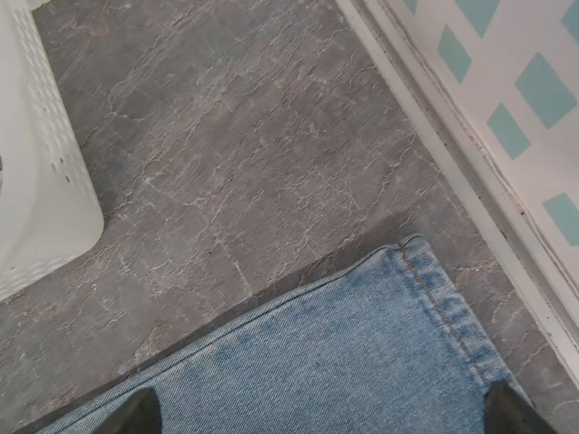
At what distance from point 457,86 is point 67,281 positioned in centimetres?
28.4

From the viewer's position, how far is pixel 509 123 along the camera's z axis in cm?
22.1

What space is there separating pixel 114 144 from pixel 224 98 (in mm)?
79

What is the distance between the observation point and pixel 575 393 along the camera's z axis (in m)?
0.187

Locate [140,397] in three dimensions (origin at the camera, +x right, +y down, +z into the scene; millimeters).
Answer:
(-35, 39, 93)

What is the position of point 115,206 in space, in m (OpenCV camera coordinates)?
(-0.110, -0.006, 0.252)

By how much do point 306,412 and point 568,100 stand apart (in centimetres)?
19.9

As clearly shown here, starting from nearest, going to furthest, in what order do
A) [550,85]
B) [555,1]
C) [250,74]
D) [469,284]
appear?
[555,1], [550,85], [469,284], [250,74]

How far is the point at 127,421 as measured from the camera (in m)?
0.086

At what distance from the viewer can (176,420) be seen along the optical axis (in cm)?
21.8

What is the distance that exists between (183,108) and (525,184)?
0.230 metres

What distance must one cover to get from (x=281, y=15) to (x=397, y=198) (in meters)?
0.146

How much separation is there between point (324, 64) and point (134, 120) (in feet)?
0.437

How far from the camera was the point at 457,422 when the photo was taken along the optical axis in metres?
0.193

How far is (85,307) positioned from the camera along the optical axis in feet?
0.790

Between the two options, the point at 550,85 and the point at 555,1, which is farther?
the point at 550,85

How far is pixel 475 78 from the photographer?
231 mm

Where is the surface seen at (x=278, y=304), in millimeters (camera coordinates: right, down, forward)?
(-6, 47, 222)

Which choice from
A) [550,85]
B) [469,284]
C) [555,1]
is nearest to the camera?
[555,1]

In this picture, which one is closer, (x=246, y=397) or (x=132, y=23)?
(x=246, y=397)

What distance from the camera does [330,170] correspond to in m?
0.234

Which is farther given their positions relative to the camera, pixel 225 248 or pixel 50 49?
pixel 50 49

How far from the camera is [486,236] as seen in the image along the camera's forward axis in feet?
0.706
